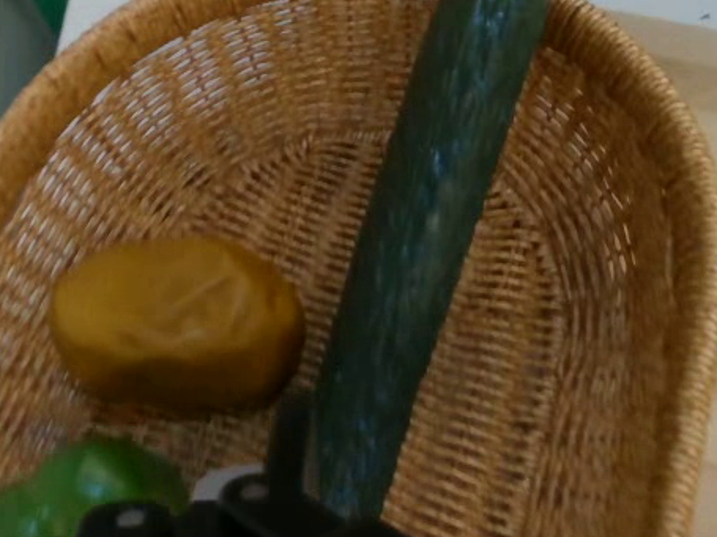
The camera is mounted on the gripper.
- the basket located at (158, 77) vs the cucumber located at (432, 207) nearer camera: cucumber
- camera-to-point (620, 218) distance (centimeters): 35.4
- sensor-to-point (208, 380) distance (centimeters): 32.7
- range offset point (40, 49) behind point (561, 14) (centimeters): 47.4
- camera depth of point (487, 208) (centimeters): 38.5
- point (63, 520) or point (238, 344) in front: point (63, 520)
